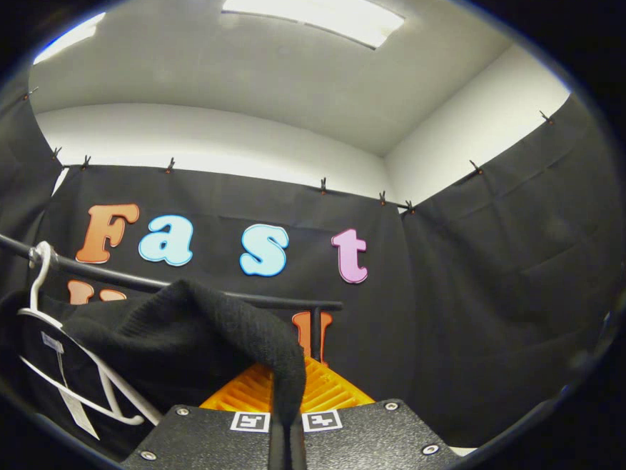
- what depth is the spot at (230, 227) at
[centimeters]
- About 96.0 centimeters
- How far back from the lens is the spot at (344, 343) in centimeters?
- About 83.1 centimeters
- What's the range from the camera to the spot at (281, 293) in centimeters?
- About 87.1 centimeters
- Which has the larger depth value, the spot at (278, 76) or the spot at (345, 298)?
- The spot at (278, 76)
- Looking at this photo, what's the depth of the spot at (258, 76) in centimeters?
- About 158.7 centimeters
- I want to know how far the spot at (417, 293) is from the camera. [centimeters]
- About 105.4 centimeters
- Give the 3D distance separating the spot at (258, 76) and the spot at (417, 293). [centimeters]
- About 229.8 centimeters
